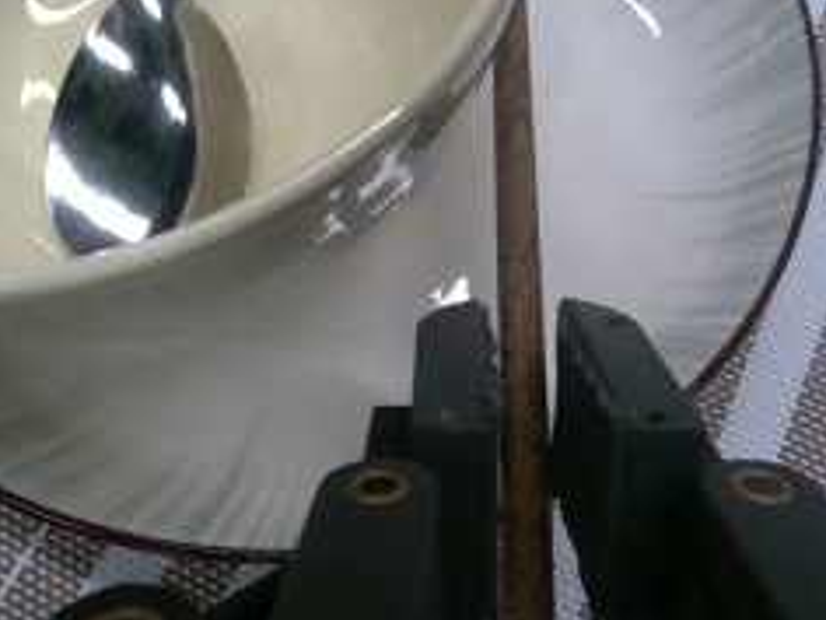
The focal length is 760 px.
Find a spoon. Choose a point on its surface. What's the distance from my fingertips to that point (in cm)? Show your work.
Where the fingertips would meet: at (512, 364), depth ≈ 11.2 cm
Spoon: at (148, 131), depth ≈ 11.8 cm
Ahead = object depth - fingertip depth = 11.8 - 11.2 = 0.6 cm
Right of the fingertips ≈ -5.6 cm
Down from the fingertips ≈ -3.6 cm
Total distance = √(ahead² + right² + down²) = √(0.6² + (-5.6)² + (-3.6)²) = 6.7 cm
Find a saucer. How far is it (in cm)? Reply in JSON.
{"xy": [159, 429], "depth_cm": 13.0}
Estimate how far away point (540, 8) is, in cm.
16.5
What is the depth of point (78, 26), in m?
0.150
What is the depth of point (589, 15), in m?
0.164
